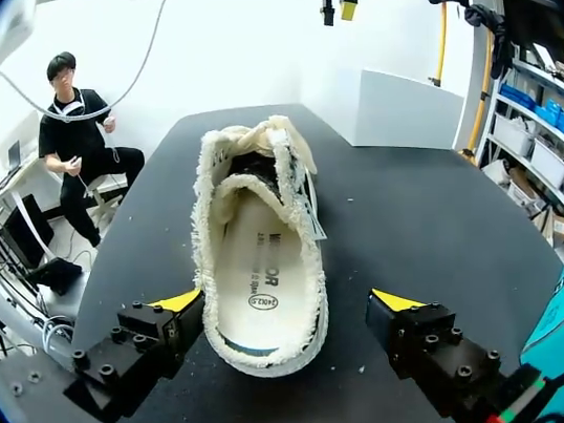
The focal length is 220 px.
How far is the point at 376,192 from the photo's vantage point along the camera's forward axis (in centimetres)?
26.2

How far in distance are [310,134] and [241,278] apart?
0.348m

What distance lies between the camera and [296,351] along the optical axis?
0.085 m

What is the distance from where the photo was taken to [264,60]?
123.2cm

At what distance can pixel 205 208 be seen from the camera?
0.122 meters

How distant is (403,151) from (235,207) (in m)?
0.354

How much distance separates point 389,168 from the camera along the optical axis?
12.33 inches

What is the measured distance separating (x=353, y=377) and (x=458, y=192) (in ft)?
1.034

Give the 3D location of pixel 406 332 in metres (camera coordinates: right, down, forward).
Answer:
(0.045, 0.044, 0.063)

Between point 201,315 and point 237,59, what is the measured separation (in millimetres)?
1541

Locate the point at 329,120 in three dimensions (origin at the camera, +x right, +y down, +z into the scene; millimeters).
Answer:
(105, -205, 459)

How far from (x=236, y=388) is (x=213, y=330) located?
0.051m

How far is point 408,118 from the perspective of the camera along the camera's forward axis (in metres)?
0.347

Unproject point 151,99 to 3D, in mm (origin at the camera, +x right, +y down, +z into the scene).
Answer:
(-904, -778, 1190)

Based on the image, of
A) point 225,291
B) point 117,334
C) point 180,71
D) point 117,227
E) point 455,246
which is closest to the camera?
point 117,334

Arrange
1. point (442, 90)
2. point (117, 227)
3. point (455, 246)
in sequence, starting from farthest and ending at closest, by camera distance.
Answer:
point (442, 90) > point (117, 227) > point (455, 246)

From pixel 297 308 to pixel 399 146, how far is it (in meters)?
0.396

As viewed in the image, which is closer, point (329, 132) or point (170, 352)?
point (170, 352)

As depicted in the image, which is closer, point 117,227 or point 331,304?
point 331,304

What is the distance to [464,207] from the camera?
0.238 meters

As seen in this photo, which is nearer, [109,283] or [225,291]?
[225,291]

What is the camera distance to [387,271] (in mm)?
171

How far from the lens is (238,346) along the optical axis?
9.8 centimetres
